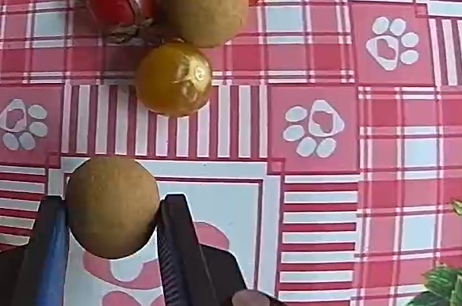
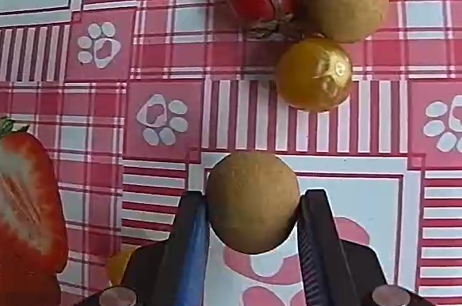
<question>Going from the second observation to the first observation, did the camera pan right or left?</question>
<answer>right</answer>
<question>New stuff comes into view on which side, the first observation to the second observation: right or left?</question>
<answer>left</answer>
